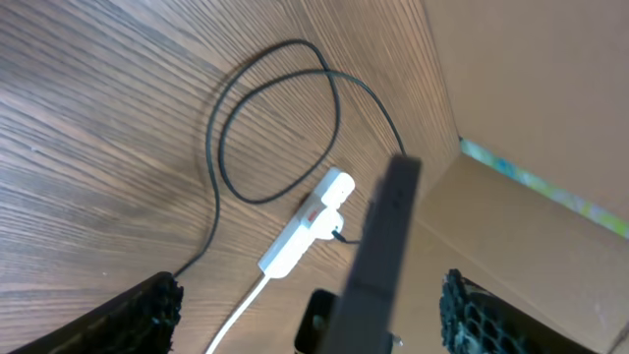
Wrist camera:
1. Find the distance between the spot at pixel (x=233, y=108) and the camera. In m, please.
0.346
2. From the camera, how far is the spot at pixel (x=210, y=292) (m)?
0.481
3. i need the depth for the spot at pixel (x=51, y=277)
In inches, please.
12.4
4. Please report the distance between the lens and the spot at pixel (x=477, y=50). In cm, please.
46.3
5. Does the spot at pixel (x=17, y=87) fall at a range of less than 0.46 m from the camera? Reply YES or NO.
YES
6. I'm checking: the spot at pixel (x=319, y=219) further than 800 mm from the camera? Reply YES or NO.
NO
